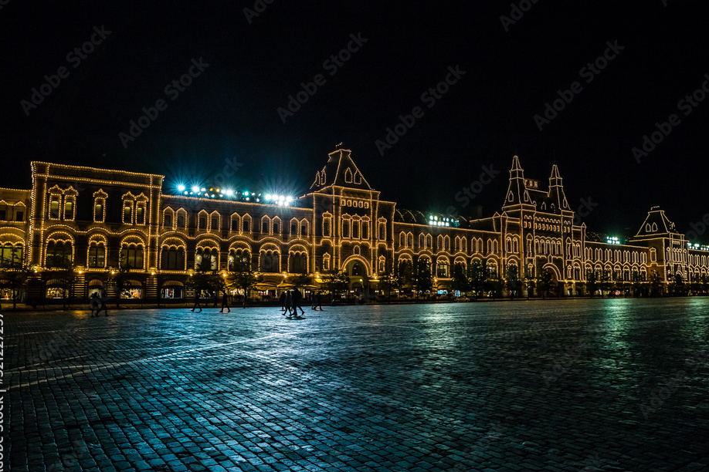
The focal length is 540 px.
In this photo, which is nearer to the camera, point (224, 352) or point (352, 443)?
point (352, 443)

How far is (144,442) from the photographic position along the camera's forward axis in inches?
235

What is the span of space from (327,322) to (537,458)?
1930 centimetres

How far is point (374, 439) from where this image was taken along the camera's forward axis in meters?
6.00

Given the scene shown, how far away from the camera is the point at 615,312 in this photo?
33.1m

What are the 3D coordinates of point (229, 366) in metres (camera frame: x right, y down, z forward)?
(-2.54, 2.66, 11.10)

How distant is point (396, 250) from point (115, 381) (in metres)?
65.4

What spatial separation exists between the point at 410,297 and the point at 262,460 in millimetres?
65943

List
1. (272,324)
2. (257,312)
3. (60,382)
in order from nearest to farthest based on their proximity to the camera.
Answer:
(60,382)
(272,324)
(257,312)

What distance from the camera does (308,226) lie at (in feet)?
217

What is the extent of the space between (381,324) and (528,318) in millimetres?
8738

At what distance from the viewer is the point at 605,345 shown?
47.5 ft

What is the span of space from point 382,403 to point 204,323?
17.6 metres

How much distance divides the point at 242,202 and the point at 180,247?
28.2 ft

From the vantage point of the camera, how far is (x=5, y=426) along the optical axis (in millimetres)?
6692

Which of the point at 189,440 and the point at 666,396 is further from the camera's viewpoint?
the point at 666,396

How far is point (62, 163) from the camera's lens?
2079 inches

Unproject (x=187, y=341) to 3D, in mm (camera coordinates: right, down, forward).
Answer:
(-4877, 3078, 15949)

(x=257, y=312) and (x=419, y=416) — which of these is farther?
(x=257, y=312)

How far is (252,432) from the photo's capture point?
21.0 feet

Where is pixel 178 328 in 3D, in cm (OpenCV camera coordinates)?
(-663, 350, 2054)

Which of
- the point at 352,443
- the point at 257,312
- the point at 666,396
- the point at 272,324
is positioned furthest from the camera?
the point at 257,312

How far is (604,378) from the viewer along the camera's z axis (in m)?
9.51
